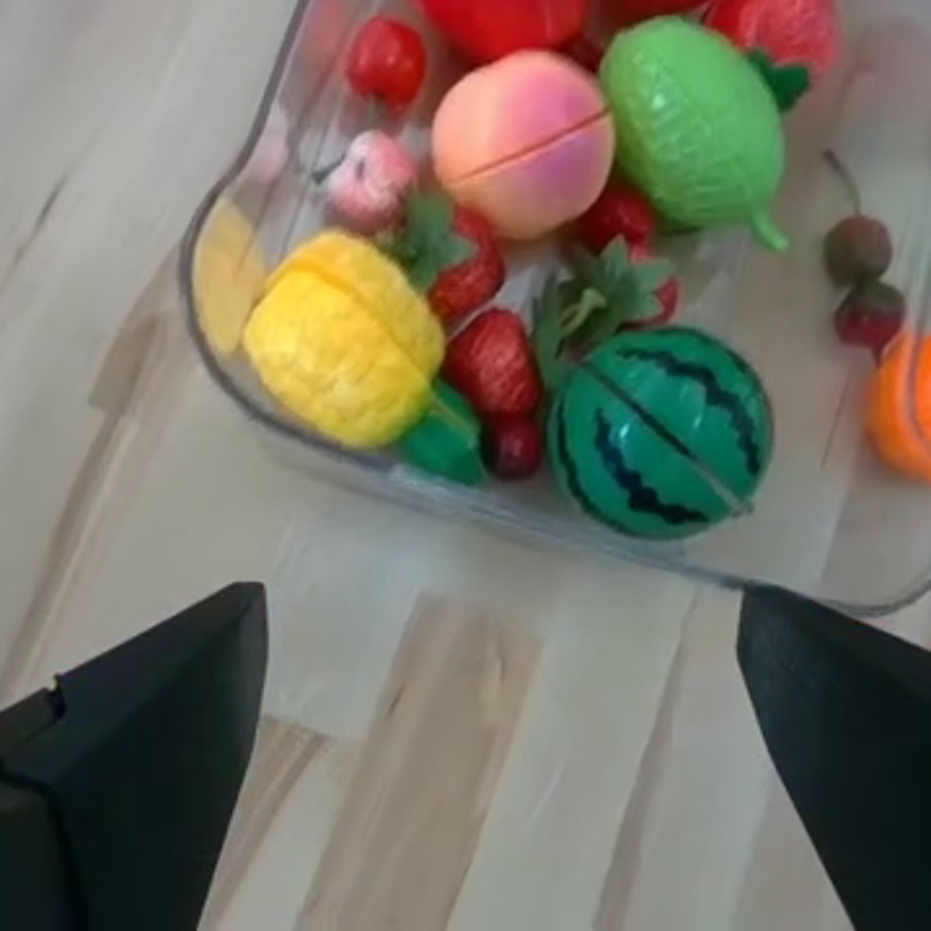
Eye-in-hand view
[request] Could you tell me how far to the left or right the yellow fruit seen at (342,340) is from the fingers?
(a) right 33 millimetres (b) left 33 millimetres
[reply] b
[request] wrist camera vertical offset from the tool axis to the yellow fruit seen at (342,340)
[reply] Up 14 millimetres
[request] Relative to the gripper, how far over to the left or right is the striped green watermelon seen at (660,435)?
(a) right 50 millimetres (b) left 50 millimetres
[reply] a
[request] Teleop check — nudging the hand 300 millimetres forward, would it still be short of the striped green watermelon seen at (660,435)?
(a) No (b) Yes
[reply] a
[request] Still short of the yellow fruit seen at (342,340) after the jaws advance 60 millimetres straight ahead?
(a) Yes (b) No
[reply] a
